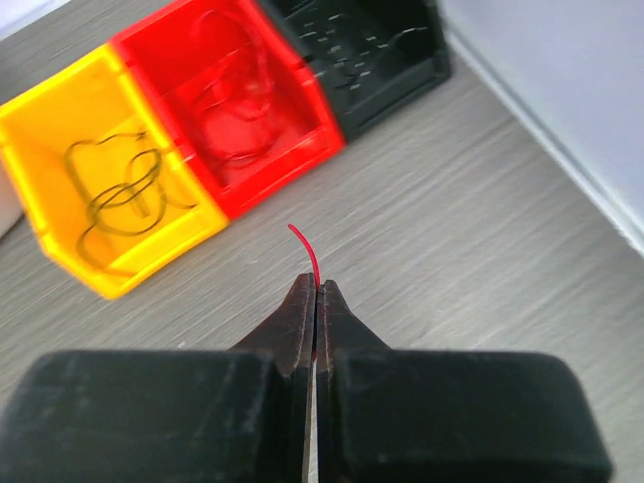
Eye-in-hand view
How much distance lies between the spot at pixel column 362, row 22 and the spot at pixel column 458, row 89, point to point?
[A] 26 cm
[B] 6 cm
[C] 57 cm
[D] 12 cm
D
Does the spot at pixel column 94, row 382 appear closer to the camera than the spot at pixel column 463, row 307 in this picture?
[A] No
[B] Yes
B
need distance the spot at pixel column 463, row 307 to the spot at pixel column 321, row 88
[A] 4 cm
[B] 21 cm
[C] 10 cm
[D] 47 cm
B
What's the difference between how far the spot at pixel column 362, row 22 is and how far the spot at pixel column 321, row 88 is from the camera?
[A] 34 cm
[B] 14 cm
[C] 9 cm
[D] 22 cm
C
